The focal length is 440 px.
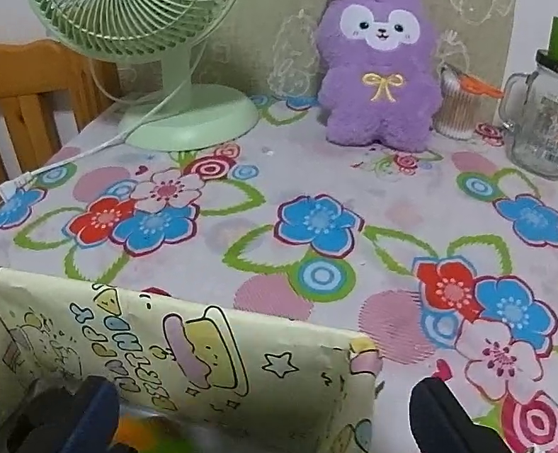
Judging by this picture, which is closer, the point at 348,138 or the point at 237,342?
the point at 237,342

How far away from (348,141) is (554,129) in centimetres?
24.1

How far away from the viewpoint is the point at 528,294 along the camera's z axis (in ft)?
0.981

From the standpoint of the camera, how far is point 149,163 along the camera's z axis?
1.465ft

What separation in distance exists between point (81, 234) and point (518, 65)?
574 millimetres

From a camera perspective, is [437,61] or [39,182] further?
[437,61]

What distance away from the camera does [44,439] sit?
0.077 metres

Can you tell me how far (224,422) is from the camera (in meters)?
0.190

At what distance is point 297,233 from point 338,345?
205mm

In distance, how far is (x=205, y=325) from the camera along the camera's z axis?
15.8 cm

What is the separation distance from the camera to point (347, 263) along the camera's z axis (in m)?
0.323

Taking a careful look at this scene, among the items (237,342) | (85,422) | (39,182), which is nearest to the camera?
(85,422)

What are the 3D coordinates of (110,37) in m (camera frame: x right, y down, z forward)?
(-0.154, -0.180, 0.359)

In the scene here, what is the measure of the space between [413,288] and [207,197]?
0.654 feet

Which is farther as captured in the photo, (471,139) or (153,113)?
(471,139)

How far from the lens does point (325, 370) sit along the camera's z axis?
15.8cm

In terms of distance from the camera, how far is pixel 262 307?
0.288 m

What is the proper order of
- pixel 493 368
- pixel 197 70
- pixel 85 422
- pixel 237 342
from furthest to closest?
pixel 197 70, pixel 493 368, pixel 237 342, pixel 85 422

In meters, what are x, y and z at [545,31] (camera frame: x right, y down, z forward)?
(0.362, -0.273, 0.471)

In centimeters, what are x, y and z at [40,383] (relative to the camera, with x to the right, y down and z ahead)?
(-14.0, 8.9, 21.6)

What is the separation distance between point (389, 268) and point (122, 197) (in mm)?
248

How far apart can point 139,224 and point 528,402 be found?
0.327m

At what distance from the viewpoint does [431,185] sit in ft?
1.372
